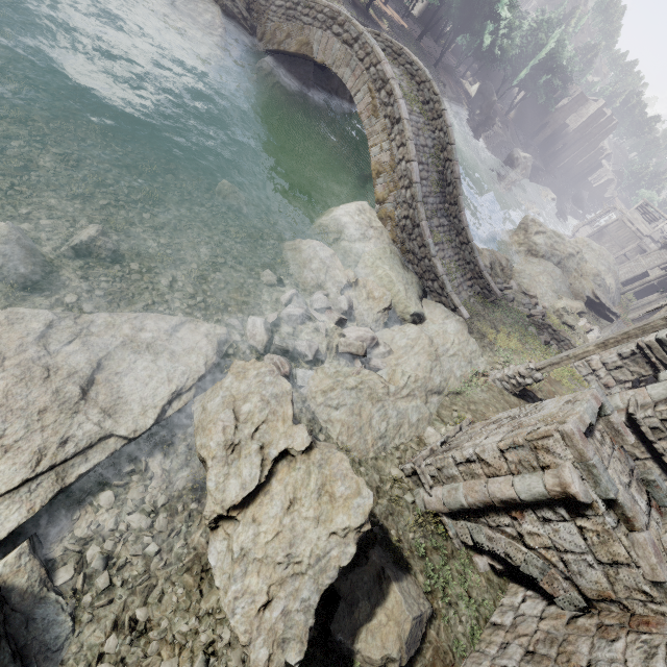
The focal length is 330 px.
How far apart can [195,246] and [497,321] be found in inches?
485

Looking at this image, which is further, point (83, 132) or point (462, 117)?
point (462, 117)

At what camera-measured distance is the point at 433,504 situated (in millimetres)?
6738

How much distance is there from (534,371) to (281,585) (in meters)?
9.40

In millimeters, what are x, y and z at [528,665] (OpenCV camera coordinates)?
(2813, 4778, 4801)

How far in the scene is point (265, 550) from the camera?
4125mm

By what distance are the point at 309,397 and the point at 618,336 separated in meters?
8.14

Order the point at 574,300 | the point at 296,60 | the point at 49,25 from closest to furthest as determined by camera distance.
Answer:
the point at 49,25
the point at 296,60
the point at 574,300

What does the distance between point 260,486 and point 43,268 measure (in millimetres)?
6219

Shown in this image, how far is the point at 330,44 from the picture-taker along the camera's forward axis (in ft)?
42.8

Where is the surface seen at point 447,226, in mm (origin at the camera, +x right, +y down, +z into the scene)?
(5253, -4917, 15352)

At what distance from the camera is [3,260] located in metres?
6.15

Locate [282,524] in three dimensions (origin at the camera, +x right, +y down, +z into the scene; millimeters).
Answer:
(-651, 2464, 4297)

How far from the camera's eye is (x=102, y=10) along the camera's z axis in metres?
12.2

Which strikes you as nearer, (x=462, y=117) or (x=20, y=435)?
(x=20, y=435)

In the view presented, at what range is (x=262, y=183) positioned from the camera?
12.8 metres

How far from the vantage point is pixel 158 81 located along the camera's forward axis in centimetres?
1237

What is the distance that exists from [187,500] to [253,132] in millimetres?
14404

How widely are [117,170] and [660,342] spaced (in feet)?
61.9

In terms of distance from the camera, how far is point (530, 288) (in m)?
18.7

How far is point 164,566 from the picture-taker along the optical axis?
15.6 ft

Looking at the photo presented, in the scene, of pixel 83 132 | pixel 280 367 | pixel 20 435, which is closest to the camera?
pixel 20 435
